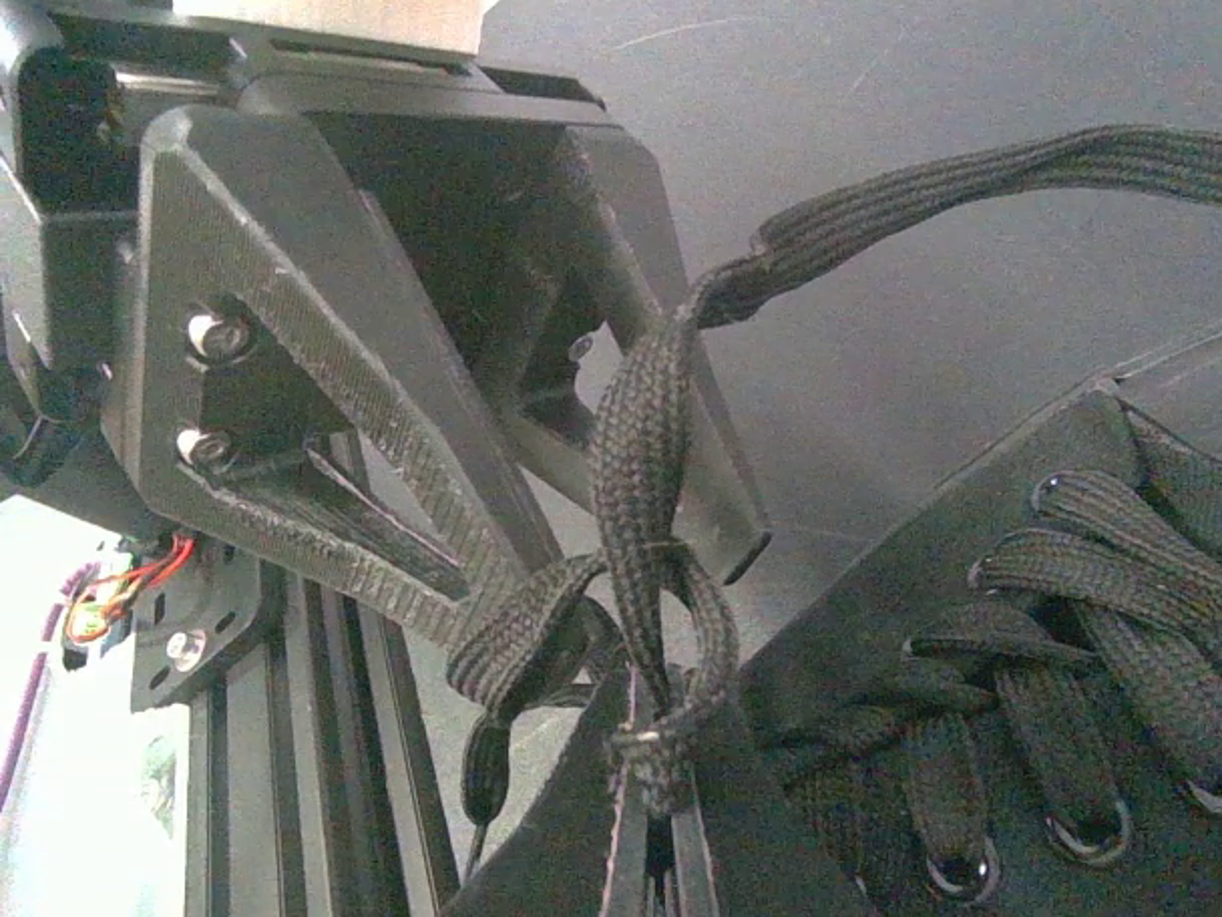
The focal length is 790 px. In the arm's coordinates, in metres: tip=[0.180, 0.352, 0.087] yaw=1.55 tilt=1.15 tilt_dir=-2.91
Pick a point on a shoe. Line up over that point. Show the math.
Shoe: pixel (845, 656)
Spot straight below the gripper: (863, 820)
Gap right in the picture ≈ 0.013 m (as if seen from straight overhead; perspective puts the point's pixel left of the landing spot)
Gap up in the picture ≈ 0.018 m
Picture right, in the arm's axes = (cos(yaw), sin(yaw)) = (cos(1.55), sin(1.55)) = (0.021, 1.000)
Picture up, in the arm's axes = (-sin(yaw), cos(yaw)) = (-1.000, 0.021)
Move = gap right × picture right + gap up × picture up = 0.013 × (0.021, 1.000) + 0.018 × (-1.000, 0.021) = (-0.018, 0.013) m
New position = tip + move = (0.180, 0.352) + (-0.018, 0.013) = (0.162, 0.365) m
Length of the move = √((-0.018)² + 0.013²) = 0.022 m
Already lined up (within 0.02 m)? 0.022 ≥ 0.02, so no
